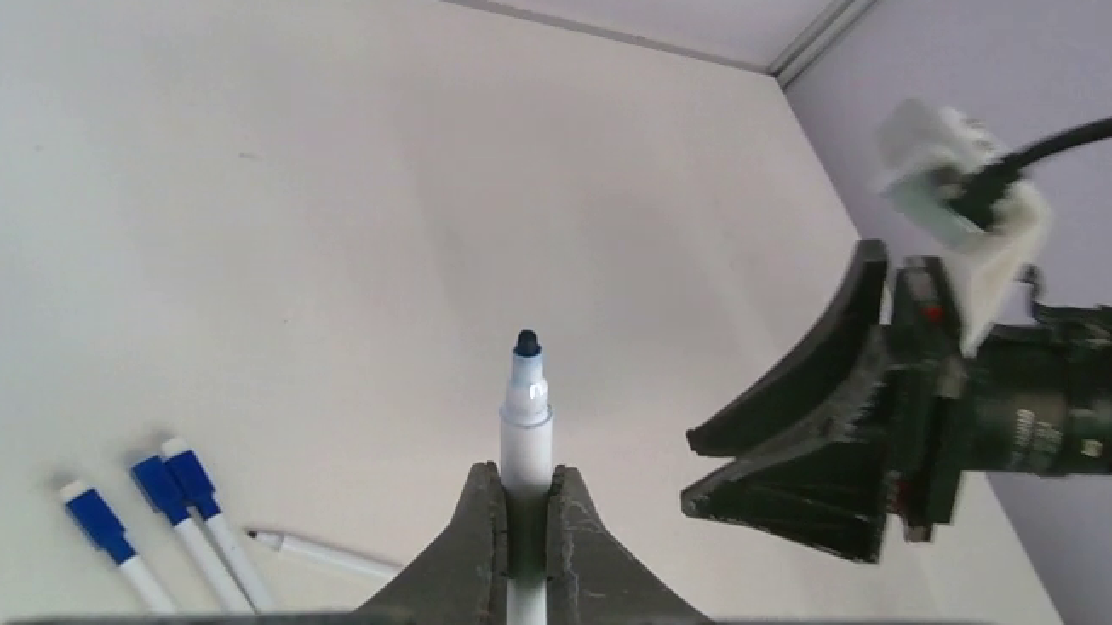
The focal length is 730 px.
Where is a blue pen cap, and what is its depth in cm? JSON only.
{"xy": [87, 508], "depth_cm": 31.2}
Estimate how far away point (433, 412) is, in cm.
43.4
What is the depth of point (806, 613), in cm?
52.5
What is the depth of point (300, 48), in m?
0.503
